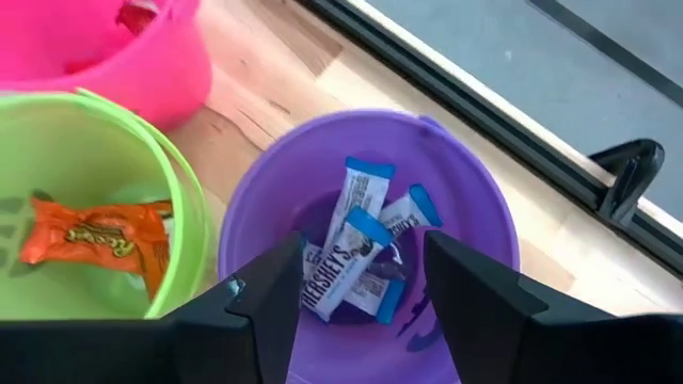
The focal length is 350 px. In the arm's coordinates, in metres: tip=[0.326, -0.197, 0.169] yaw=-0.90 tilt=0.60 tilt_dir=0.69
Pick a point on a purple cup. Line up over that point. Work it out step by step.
Purple cup: at (349, 351)
Going straight down, the gripper lands at: (357, 264)
Gap right in the image ≈ -0.006 m
Gap up in the image ≈ -0.054 m
Image right, in the arm's axes = (cos(yaw), sin(yaw)) = (cos(-0.90), sin(-0.90)) = (0.622, -0.783)
Image up, in the arm's axes = (-sin(yaw), cos(yaw)) = (0.783, 0.622)
Move = gap right × image right + gap up × image up = -0.006 × (0.622, -0.783) + (-0.054) × (0.783, 0.622) = (-0.046, -0.029) m
Goal = tip + move = (0.326, -0.197) + (-0.046, -0.029) = (0.280, -0.226) m
Length of the move = √((-0.046)² + (-0.029)²) = 0.054 m
Lined up before the move (within 0.02 m)? 0.054 ≥ 0.02, so no
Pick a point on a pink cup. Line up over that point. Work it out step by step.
Pink cup: at (151, 75)
Going straight down, the gripper lands at: (357, 264)
Gap right in the image ≈ -0.129 m
Gap up in the image ≈ 0.111 m
Image right, in the arm's axes = (cos(yaw), sin(yaw)) = (cos(-0.90), sin(-0.90)) = (0.622, -0.783)
Image up, in the arm's axes = (-sin(yaw), cos(yaw)) = (0.783, 0.622)
Move = gap right × image right + gap up × image up = -0.129 × (0.622, -0.783) + 0.111 × (0.783, 0.622) = (0.007, 0.170) m
Goal = tip + move = (0.326, -0.197) + (0.007, 0.170) = (0.333, -0.027) m
Length of the move = √(0.007² + 0.170²) = 0.170 m
Lined up before the move (within 0.02 m)? 0.170 ≥ 0.02, so no
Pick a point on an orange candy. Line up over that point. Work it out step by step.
Orange candy: at (110, 236)
Going straight down, the gripper lands at: (357, 264)
Gap right in the image ≈ -0.171 m
Gap up in the image ≈ 0.017 m
Image right, in the arm's axes = (cos(yaw), sin(yaw)) = (cos(-0.90), sin(-0.90)) = (0.622, -0.783)
Image up, in the arm's axes = (-sin(yaw), cos(yaw)) = (0.783, 0.622)
Move = gap right × image right + gap up × image up = -0.171 × (0.622, -0.783) + 0.017 × (0.783, 0.622) = (-0.093, 0.144) m
Goal = tip + move = (0.326, -0.197) + (-0.093, 0.144) = (0.233, -0.053) m
Length of the move = √((-0.093)² + 0.144²) = 0.171 m
Lined up before the move (within 0.02 m)? 0.171 ≥ 0.02, so no
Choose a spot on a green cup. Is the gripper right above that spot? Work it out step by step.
Green cup: at (89, 158)
Going straight down, the gripper lands at: (357, 264)
Gap right in the image ≈ -0.181 m
Gap up in the image ≈ 0.068 m
Image right, in the arm's axes = (cos(yaw), sin(yaw)) = (cos(-0.90), sin(-0.90)) = (0.622, -0.783)
Image up, in the arm's axes = (-sin(yaw), cos(yaw)) = (0.783, 0.622)
Move = gap right × image right + gap up × image up = -0.181 × (0.622, -0.783) + 0.068 × (0.783, 0.622) = (-0.059, 0.184) m
Goal = tip + move = (0.326, -0.197) + (-0.059, 0.184) = (0.267, -0.013) m
Length of the move = √((-0.059)² + 0.184²) = 0.193 m
Lined up (within 0.02 m)? 0.193 ≥ 0.02, so no
